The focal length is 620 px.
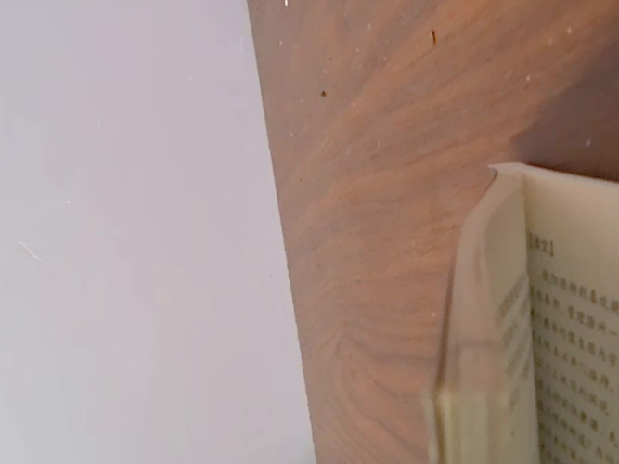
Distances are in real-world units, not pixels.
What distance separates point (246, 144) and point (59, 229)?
172 millimetres

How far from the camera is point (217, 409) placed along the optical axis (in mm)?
595

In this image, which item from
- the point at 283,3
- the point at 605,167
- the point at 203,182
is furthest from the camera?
the point at 203,182

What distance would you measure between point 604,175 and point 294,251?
0.40 meters

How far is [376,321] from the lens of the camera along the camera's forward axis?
1.070ft

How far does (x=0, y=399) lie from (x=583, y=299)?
54.2 cm

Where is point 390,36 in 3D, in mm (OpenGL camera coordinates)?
(35, 74, -252)

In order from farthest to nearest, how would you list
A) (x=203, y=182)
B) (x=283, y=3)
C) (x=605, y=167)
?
(x=203, y=182), (x=283, y=3), (x=605, y=167)

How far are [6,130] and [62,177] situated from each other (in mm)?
55

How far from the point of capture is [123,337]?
1.936ft

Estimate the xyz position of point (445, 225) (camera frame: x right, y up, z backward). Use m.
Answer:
(0.051, 0.002, -0.219)

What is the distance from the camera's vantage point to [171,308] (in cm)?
59.8

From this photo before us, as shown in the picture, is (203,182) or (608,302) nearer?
(608,302)

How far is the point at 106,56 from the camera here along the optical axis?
1.991 feet

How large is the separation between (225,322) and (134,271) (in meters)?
0.09

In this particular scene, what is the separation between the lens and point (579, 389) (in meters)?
0.15

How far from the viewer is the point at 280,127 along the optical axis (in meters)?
0.53

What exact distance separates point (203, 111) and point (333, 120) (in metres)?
0.28

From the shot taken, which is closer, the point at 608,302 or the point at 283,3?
the point at 608,302

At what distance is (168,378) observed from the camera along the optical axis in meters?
0.59

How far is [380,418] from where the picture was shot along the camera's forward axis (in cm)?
33.8

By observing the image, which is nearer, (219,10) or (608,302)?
(608,302)

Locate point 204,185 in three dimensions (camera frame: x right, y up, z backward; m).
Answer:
(-0.089, 0.041, -0.611)
